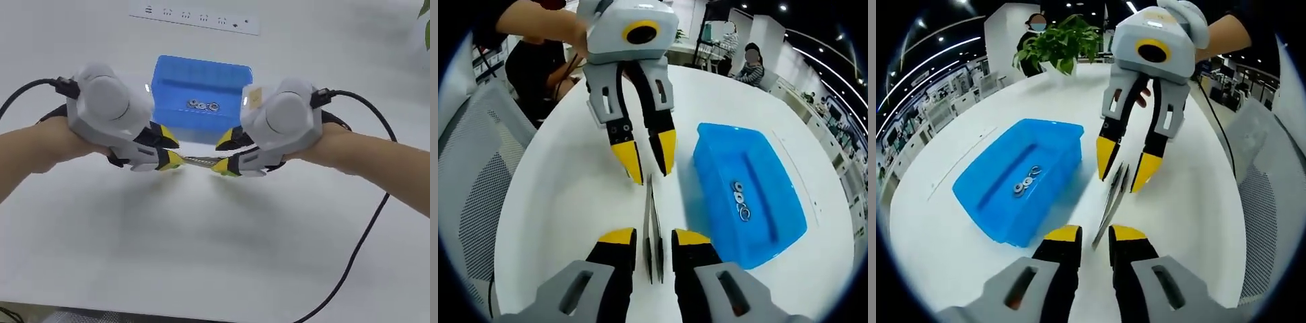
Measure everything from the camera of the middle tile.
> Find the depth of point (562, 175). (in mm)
165 mm or so.
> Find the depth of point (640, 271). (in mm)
107 mm or so.
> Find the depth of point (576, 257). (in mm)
106 mm or so.
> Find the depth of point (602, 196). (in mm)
154 mm or so.
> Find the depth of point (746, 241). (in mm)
125 mm or so.
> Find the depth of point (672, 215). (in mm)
149 mm or so.
